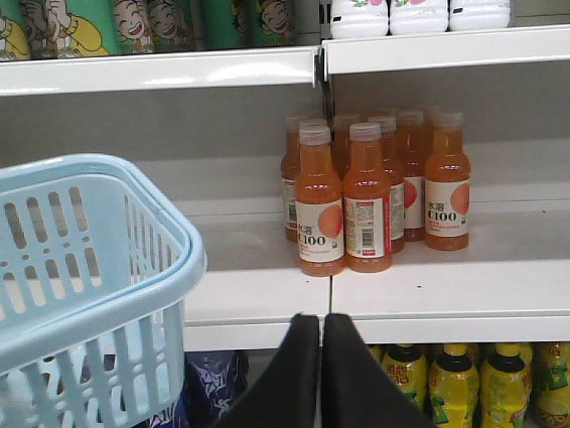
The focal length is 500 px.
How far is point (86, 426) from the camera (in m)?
0.305
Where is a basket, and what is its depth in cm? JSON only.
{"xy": [102, 261], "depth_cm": 45.6}
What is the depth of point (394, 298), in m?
0.604
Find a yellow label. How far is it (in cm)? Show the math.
Position in the image: (453, 390)
Opposite edges: (431, 402), (476, 406)
Size in the image = √((476 − 431)² + (406 − 402)²) = 45 px
Real size ≈ 5.9 cm
Distance = focal length × real size / size in the image = 500 × 5.9 / 45 = 65.6 cm
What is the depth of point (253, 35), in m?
0.729
